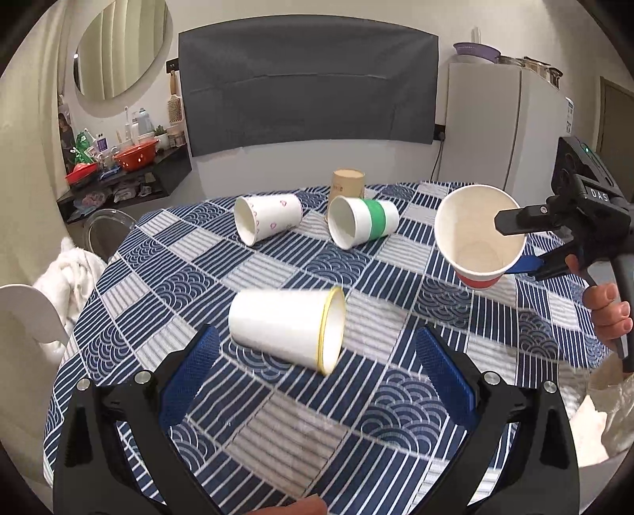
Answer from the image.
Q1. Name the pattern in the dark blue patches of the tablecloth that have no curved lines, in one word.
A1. Stripes

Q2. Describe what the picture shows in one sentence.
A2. Several paper cups lie or stand on a table with a blue and white patterned cloth, while a hand-held gripper on the right holds another cup and a second gripper's open jaws reach in from the bottom.

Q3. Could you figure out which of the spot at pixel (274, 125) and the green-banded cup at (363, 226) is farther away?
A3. The spot at pixel (274, 125) is deeper.

